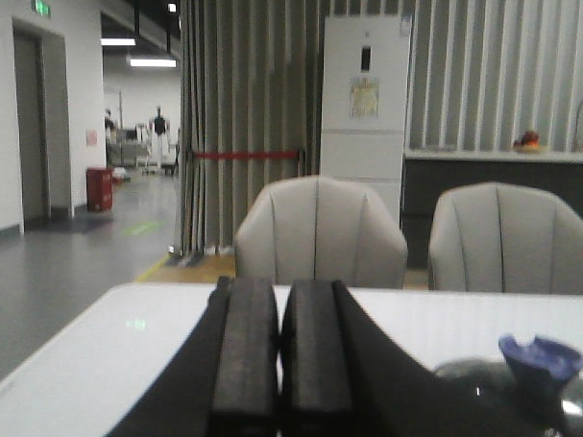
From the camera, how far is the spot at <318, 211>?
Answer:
140.9 cm.
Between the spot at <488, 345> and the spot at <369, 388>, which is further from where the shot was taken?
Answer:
The spot at <488, 345>.
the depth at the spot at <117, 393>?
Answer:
53.3 cm.
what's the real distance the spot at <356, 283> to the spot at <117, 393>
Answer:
90.0 cm.
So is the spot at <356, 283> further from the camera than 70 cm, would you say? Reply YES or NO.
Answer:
YES.
